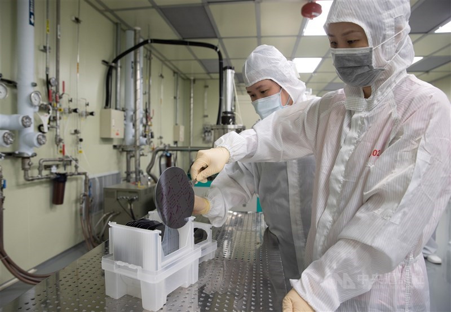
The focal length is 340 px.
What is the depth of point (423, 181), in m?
0.733
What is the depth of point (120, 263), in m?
0.805
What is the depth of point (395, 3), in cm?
79.9
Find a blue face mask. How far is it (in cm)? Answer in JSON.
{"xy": [269, 105], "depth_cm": 122.2}
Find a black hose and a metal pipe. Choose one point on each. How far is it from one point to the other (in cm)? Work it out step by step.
Black hose: at (164, 42), depth ≈ 254.9 cm
Metal pipe: at (136, 101), depth ≈ 267.5 cm
Difference across the image ≈ 48.4 cm
Depth difference = 267.5 - 254.9 = 12.6 cm
Distance = sqrt(difference across the image^2 + depth difference^2) = sqrt(48.4^2 + 12.6^2) = 50.0 cm
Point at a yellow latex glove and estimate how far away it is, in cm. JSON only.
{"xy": [209, 163], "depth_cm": 93.1}
